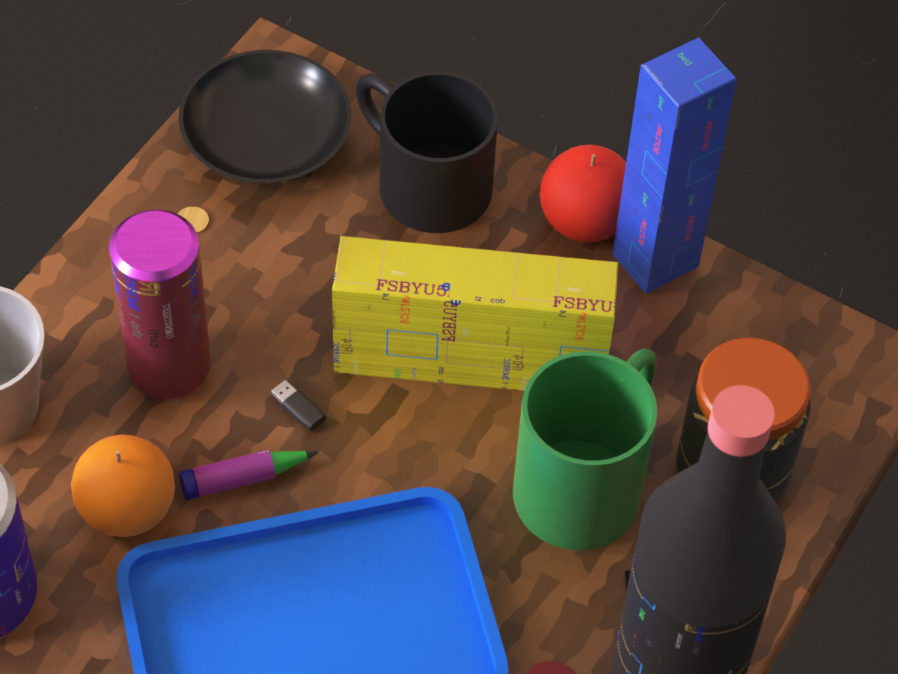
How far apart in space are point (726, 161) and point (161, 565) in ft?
3.89

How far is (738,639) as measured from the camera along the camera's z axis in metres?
1.24

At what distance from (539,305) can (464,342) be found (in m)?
0.06

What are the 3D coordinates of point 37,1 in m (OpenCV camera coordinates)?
(-0.451, -0.367, 2.530)

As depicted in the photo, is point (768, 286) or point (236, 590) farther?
point (768, 286)

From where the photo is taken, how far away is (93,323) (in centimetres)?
149.1

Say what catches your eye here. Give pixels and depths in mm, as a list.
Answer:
- mug (586, 427): 1433 mm

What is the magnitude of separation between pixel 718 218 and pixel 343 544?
107.5 centimetres

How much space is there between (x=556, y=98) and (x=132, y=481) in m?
1.20

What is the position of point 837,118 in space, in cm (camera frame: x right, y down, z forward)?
(41.6, -23.4, 247.0)

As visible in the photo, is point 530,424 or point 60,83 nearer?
point 530,424

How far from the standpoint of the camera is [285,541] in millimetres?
1401

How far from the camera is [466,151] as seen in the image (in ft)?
5.17

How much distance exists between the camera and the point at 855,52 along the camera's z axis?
99.40 inches

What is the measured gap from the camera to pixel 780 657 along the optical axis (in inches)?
82.84

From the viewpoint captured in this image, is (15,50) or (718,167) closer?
(718,167)

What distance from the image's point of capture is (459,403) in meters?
1.47

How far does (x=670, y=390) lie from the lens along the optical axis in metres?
1.48
